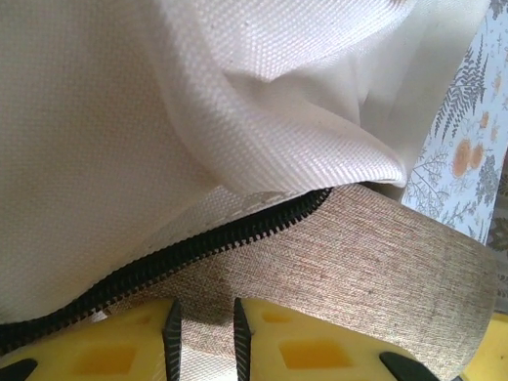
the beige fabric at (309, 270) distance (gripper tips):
4 centimeters
